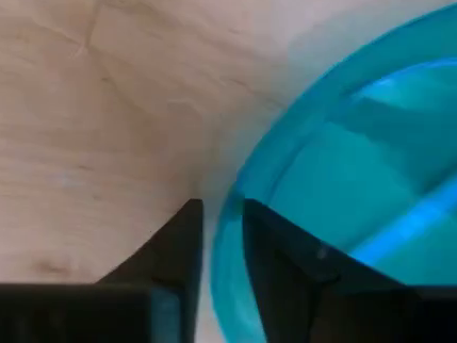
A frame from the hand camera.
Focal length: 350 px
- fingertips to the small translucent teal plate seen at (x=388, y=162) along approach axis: 0.01 metres
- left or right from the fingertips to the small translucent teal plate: right
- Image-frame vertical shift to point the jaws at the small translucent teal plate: up
